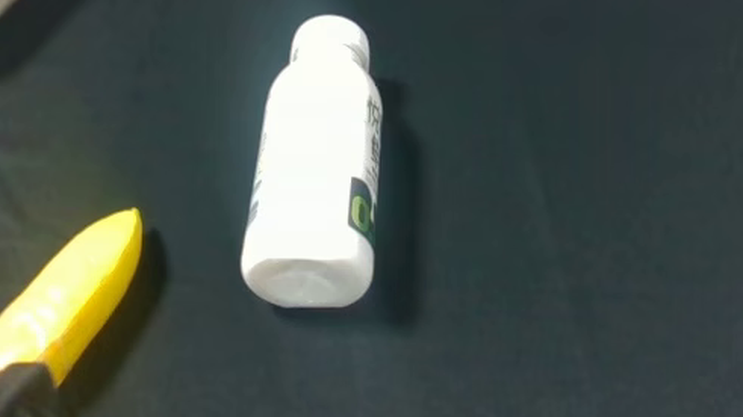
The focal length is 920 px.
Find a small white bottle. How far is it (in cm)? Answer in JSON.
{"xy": [309, 237], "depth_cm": 39.3}
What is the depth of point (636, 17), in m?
0.54
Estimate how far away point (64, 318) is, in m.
0.38
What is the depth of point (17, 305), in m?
0.38
